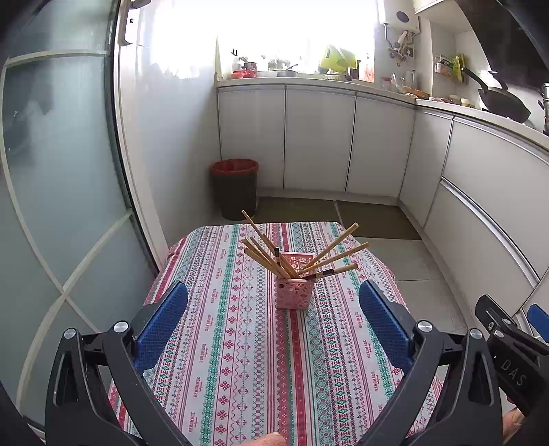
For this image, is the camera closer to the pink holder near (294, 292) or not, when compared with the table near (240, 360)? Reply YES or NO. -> NO
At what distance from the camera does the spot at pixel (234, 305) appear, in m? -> About 0.42 meters from the camera.
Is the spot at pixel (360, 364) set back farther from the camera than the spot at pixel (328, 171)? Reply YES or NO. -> NO
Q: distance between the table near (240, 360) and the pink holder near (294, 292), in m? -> Around 0.17 meters, point to point.
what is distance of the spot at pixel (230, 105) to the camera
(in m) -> 1.08 meters or so.
